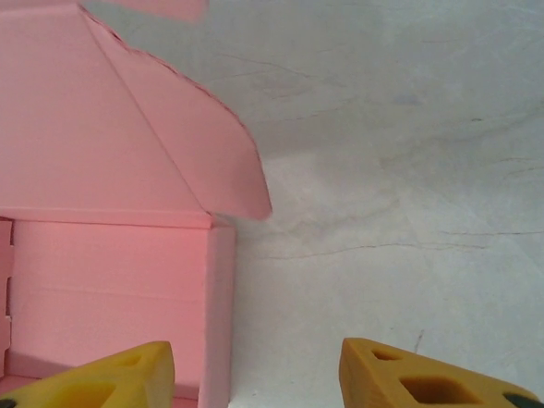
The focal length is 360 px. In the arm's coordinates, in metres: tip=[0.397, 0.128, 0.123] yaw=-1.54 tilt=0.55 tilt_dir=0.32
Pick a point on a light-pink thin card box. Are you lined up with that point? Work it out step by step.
Light-pink thin card box: at (101, 162)
Where the gripper would land: (289, 300)
Offset right in the picture ≈ -0.067 m
Offset up in the picture ≈ 0.063 m
Picture right, in the arm's axes = (cos(yaw), sin(yaw)) = (cos(-1.54), sin(-1.54)) = (0.031, -1.000)
Picture up, in the arm's axes = (-sin(yaw), cos(yaw)) = (1.000, 0.031)
Move = offset right × picture right + offset up × picture up = -0.067 × (0.031, -1.000) + 0.063 × (1.000, 0.031) = (0.061, 0.069) m
Goal = tip + move = (0.397, 0.128) + (0.061, 0.069) = (0.458, 0.197) m
Distance to move = √(0.061² + 0.069²) = 0.092 m
Lined up (within 0.02 m)? 0.092 ≥ 0.02, so no
